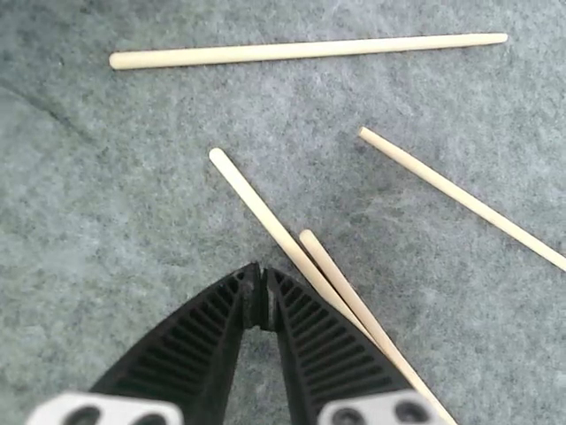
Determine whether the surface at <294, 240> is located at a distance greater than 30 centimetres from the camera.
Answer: no
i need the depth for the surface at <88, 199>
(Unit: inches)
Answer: ~5.3 inches
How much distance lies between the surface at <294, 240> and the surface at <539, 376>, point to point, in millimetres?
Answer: ~140 millimetres
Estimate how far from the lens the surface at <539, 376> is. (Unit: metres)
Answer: ~0.192 metres
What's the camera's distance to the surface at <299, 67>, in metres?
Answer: ~0.172 metres
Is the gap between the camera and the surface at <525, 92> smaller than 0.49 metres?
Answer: yes
